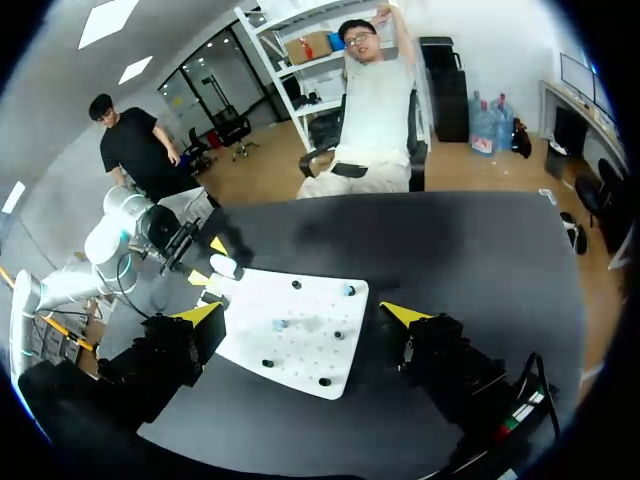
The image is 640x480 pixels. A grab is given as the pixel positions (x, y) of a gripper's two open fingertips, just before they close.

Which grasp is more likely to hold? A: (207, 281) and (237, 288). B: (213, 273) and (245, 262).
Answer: B

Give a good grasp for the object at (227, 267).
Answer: [[218, 280], [237, 257]]

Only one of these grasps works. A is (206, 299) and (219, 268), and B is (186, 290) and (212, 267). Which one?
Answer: B

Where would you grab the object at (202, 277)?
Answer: [[193, 290], [204, 270]]

